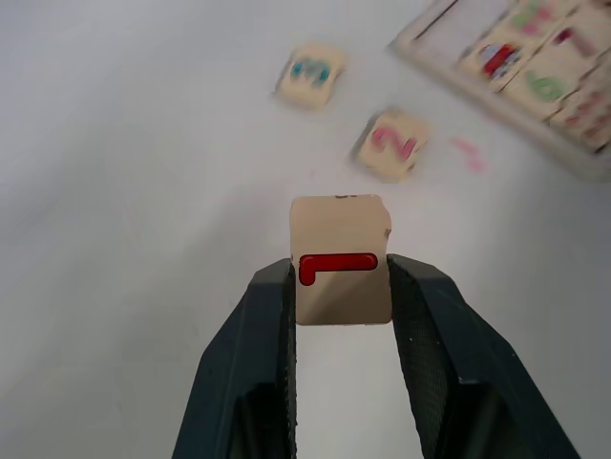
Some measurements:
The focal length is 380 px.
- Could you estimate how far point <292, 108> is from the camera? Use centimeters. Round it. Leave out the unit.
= 21
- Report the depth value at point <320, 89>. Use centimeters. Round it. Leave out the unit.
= 21
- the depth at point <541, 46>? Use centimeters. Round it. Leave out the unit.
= 21
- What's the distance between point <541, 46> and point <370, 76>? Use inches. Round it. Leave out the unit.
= 4
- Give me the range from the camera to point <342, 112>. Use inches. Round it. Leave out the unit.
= 8
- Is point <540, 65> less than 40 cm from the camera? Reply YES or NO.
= YES.
